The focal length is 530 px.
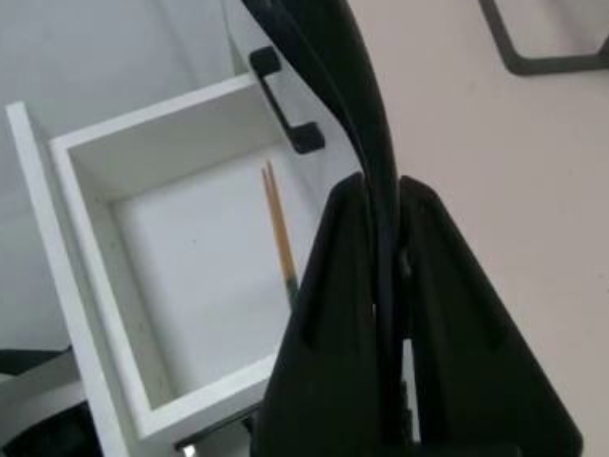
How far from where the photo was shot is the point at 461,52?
0.863ft

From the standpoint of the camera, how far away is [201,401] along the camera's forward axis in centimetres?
47.7

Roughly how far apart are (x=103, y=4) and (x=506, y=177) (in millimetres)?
1294

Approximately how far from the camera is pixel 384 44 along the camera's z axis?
0.266 m

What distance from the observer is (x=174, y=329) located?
2.094ft

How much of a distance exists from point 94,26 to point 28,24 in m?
0.164

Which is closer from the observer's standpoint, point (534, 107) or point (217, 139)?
point (534, 107)

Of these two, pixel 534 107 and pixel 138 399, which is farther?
pixel 138 399

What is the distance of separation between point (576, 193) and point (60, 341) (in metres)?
0.997

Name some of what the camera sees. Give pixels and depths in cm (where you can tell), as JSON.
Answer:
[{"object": "spoon", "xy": [302, 29]}, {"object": "drawer", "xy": [47, 174], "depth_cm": 53.8}]

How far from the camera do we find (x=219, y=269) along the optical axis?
0.659 meters

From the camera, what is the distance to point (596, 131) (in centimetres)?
24.5

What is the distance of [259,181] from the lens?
696 mm

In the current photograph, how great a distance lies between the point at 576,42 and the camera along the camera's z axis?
0.258m

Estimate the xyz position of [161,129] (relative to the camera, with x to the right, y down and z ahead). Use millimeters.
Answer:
(-166, -115, 622)

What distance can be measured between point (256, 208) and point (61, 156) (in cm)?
22.8

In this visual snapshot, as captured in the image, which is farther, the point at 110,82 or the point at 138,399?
the point at 110,82

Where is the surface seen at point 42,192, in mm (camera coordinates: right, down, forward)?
(-247, -35, 516)
